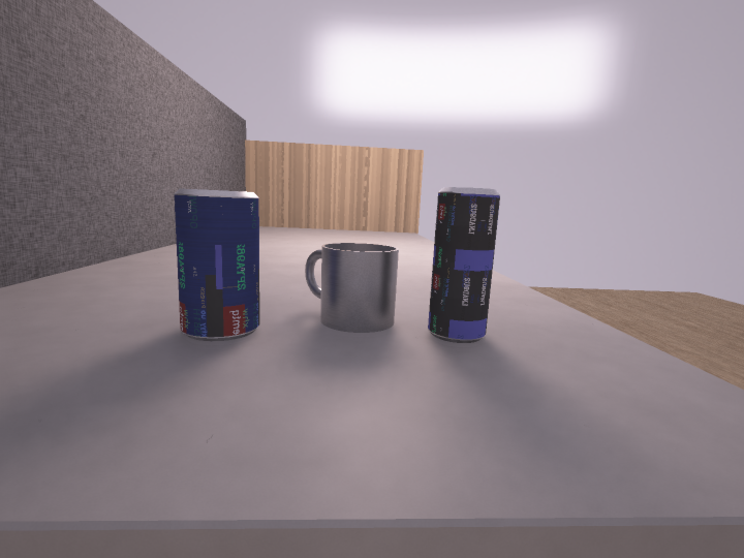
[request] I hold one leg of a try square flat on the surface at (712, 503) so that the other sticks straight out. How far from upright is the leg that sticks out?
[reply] Around 0 deg.
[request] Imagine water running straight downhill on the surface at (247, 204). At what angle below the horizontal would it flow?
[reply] Around 90 deg.
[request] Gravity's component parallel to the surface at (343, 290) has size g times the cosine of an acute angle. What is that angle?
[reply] Around 0 deg.
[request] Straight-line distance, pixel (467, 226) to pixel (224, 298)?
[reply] Around 21 cm.
